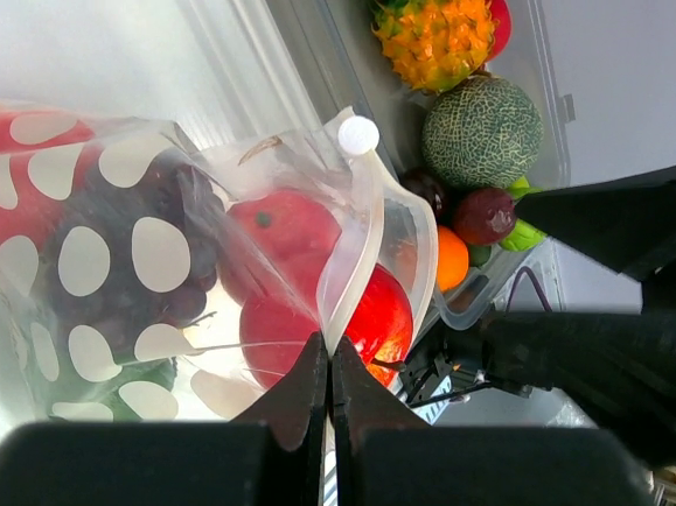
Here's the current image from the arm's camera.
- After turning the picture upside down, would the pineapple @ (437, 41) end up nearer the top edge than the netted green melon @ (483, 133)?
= no
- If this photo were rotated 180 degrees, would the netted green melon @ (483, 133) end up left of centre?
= yes
